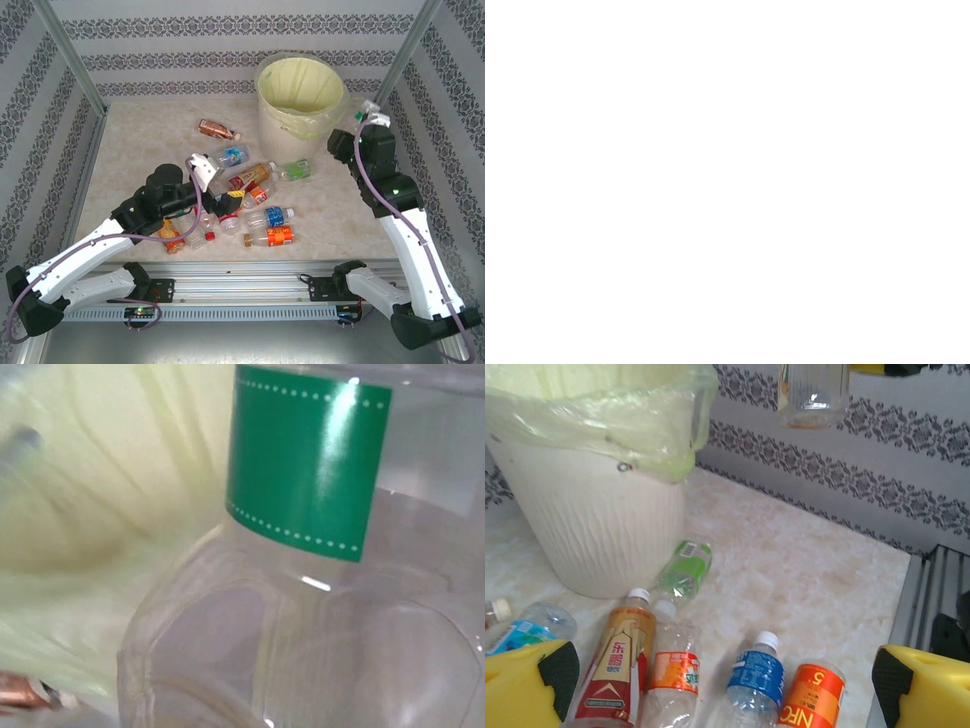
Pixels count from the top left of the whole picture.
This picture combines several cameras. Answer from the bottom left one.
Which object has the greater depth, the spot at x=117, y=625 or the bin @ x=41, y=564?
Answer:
The bin @ x=41, y=564.
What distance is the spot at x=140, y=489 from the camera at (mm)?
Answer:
474 mm.
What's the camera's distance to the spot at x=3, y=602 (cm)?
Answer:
22.5 cm.
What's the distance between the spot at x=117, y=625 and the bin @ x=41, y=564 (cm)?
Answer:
21.3 cm.
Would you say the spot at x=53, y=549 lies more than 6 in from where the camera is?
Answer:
Yep.
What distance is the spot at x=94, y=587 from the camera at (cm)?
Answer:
20.6 cm.
